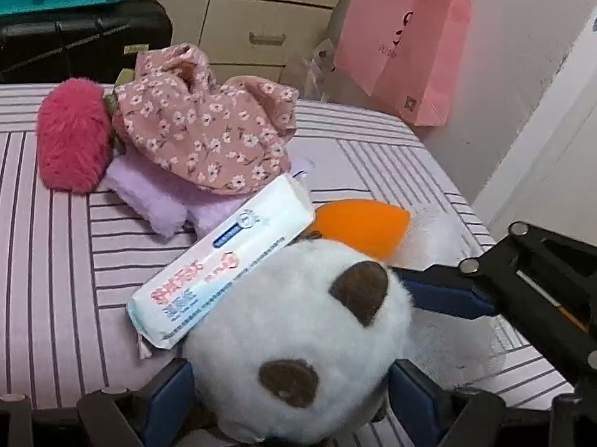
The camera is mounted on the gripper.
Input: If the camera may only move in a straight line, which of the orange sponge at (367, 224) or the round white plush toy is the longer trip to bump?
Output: the orange sponge
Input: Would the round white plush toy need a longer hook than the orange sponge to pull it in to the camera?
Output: no
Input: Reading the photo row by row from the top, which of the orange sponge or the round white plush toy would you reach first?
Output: the orange sponge
